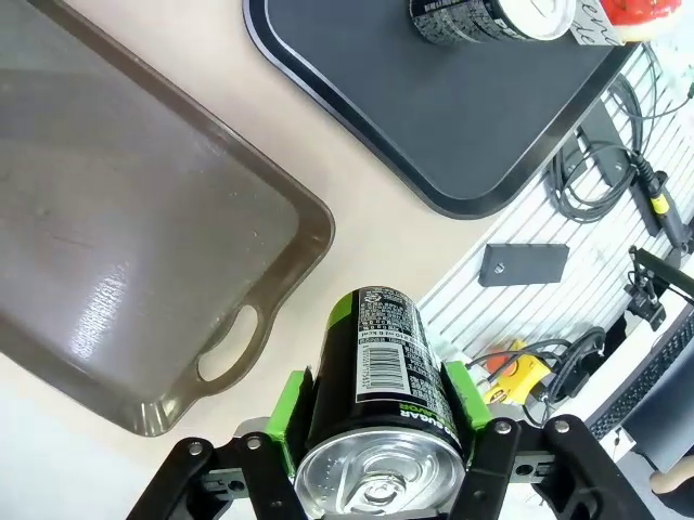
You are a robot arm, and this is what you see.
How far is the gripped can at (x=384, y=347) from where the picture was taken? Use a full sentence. The image puts the gripped can at (x=384, y=347) at a depth of 5 inches.
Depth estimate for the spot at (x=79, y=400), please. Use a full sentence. The distance between the camera and the spot at (x=79, y=400) comes out to 11 inches.
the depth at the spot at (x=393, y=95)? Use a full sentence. The camera sees the spot at (x=393, y=95) at a depth of 10 inches.
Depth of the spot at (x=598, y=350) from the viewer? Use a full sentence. As far as I can tell, the spot at (x=598, y=350) is 27 inches from the camera.
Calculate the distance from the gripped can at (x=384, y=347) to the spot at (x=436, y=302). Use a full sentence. The direct distance between the gripped can at (x=384, y=347) and the spot at (x=436, y=302) works out to 17 inches.
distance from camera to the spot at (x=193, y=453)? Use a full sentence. Along the camera's viewing axis, the spot at (x=193, y=453) is 4 inches out.
